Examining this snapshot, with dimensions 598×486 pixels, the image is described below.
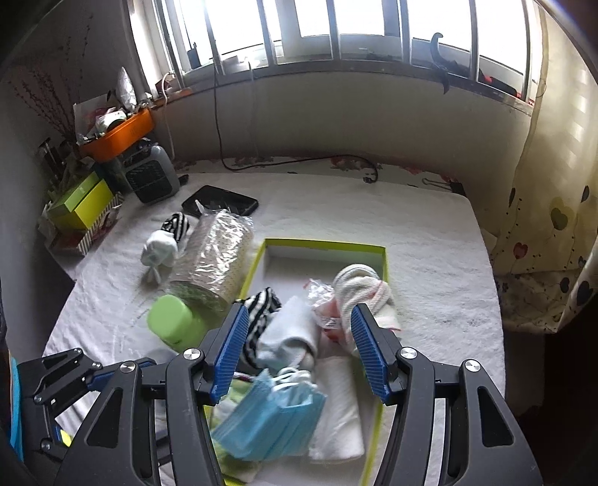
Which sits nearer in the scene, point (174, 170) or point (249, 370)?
point (249, 370)

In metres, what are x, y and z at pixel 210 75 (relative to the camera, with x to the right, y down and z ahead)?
(-0.215, -0.434, 0.415)

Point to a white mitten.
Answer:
(158, 252)

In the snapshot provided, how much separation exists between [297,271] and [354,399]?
166mm

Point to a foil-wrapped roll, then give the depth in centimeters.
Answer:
(217, 254), 24.7 centimeters

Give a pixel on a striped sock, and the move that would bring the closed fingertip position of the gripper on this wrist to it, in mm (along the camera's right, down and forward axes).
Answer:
(178,222), offset (-194, -82, 207)

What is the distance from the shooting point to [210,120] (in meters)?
0.50

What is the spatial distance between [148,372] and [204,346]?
0.089 feet

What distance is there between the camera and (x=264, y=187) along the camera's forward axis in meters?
0.43

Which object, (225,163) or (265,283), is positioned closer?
(265,283)

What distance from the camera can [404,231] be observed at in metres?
0.31

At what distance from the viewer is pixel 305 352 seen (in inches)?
6.78

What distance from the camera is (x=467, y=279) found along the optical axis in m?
0.24

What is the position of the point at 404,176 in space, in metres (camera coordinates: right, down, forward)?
(0.213, -0.148, 0.407)

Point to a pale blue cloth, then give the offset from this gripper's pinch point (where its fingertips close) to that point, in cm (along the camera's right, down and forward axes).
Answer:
[292,337], offset (-0.5, 3.1, 4.2)

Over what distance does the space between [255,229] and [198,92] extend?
432 mm

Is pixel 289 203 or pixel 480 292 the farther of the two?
pixel 289 203

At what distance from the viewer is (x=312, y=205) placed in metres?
0.37

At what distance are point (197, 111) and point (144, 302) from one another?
19.35 inches

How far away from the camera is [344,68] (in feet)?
1.10

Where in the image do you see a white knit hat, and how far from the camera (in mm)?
(361,288), 181 mm

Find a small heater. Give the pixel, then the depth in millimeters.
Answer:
[153, 175], 406 millimeters

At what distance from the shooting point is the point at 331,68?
0.34 meters
